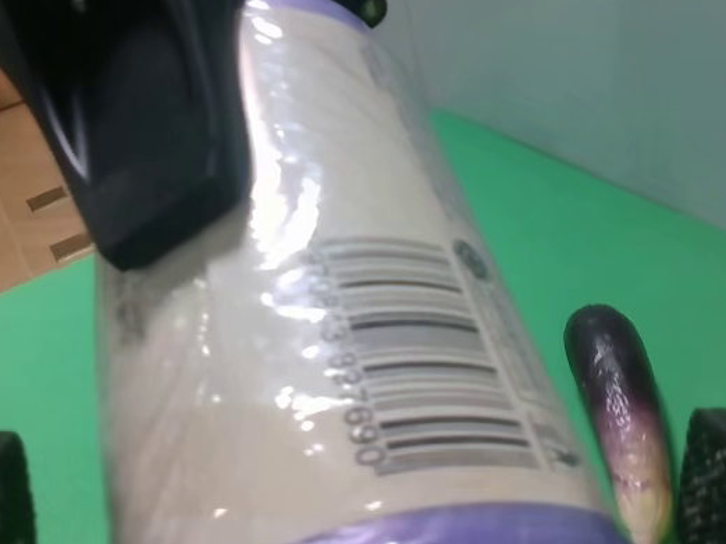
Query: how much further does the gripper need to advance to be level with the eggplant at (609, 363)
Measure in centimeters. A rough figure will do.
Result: About 31 centimeters.
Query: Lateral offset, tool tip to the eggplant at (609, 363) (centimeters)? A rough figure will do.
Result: Right by 16 centimeters.
